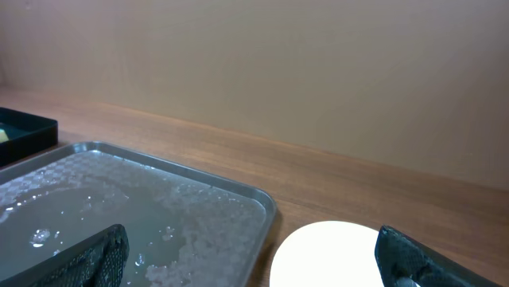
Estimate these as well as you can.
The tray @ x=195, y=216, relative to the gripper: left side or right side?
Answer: Left
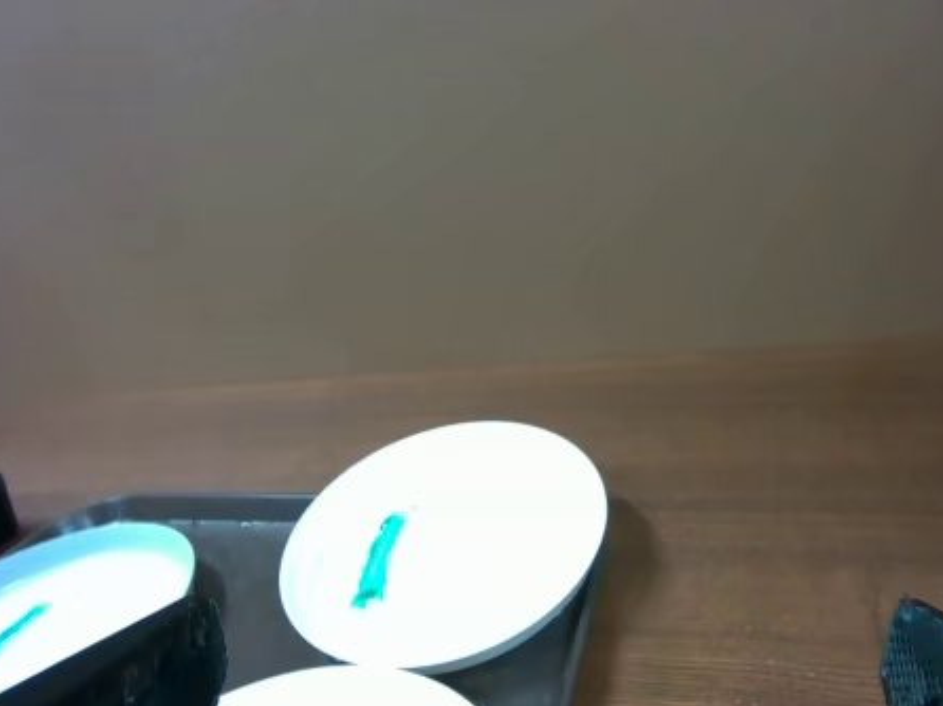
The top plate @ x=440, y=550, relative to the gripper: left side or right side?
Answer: Left
